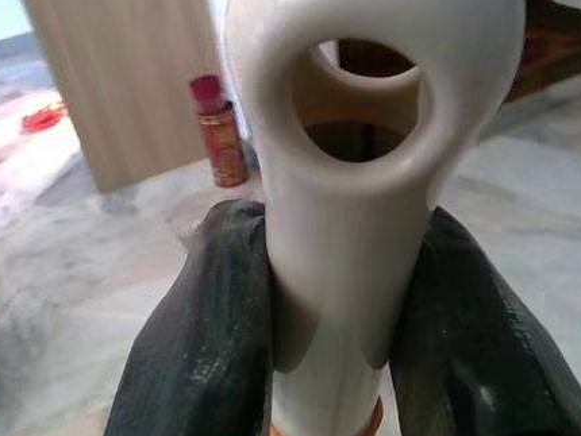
### Estimate depth: the cream plastic broom handle located at (354, 137). Report lengths in centimetres. Reply in plain English.
Its depth is about 7.0 cm.

### Estimate depth: the point at (353, 359). Report lengths in centimetres. Reply in plain English.
Its depth is about 8.4 cm.

### Estimate depth: the point at (220, 120). Report lengths in centimetres. Reply in plain English.
Its depth is about 138.5 cm.

### Estimate depth: the point at (162, 327). Report lengths in centimetres. Reply in plain English.
Its depth is about 6.5 cm.

### Estimate depth: the point at (307, 227). Report lengths in centimetres. Reply in plain English.
Its depth is about 6.6 cm.

### Estimate depth: the point at (381, 354). Report lengths in centimetres. Reply in plain English.
Its depth is about 8.6 cm.

### What's the distance to the point at (274, 355) from the camera position, in centimetres? Reply in plain English.
Its depth is about 8.8 cm.

### What is the distance between the point at (307, 227) and the point at (374, 282), measured point to point, in centimetres? Reply in plain English.
About 1.2 cm.

